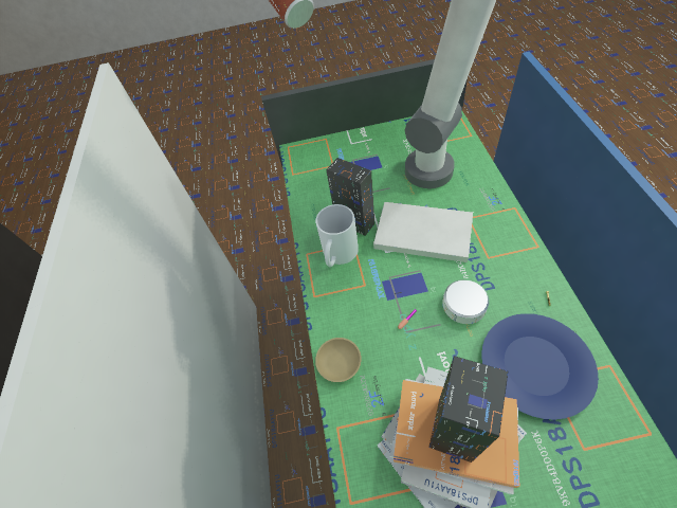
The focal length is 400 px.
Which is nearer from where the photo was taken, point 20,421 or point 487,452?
point 20,421

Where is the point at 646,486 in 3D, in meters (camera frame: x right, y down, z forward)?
(0.466, 0.351, 0.610)

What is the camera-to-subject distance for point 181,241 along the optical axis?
1.120 meters

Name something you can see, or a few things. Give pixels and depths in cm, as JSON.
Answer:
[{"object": "box", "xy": [469, 410], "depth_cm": 44.2}, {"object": "mug", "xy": [339, 241], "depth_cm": 83.3}, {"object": "plate", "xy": [543, 365], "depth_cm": 72.3}, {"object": "can", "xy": [465, 302], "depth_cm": 77.7}]

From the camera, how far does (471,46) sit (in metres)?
0.710

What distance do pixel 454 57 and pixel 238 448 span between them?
46.20 inches

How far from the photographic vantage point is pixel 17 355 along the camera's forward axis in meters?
0.508

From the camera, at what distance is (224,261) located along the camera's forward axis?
152.0cm

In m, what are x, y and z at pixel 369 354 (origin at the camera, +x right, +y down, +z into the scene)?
(0.060, 0.192, 0.776)

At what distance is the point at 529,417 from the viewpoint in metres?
0.681

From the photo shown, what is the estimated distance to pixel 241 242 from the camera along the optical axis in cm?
212.3

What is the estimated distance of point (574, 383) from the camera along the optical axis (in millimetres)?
696

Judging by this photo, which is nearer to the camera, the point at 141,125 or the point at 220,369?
the point at 141,125

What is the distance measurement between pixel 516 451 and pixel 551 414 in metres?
0.130

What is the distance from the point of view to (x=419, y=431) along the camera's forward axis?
61.1 centimetres

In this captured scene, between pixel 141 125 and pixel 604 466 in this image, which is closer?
pixel 604 466

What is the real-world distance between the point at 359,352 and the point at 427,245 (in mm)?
285

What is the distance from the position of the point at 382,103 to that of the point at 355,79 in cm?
10.7
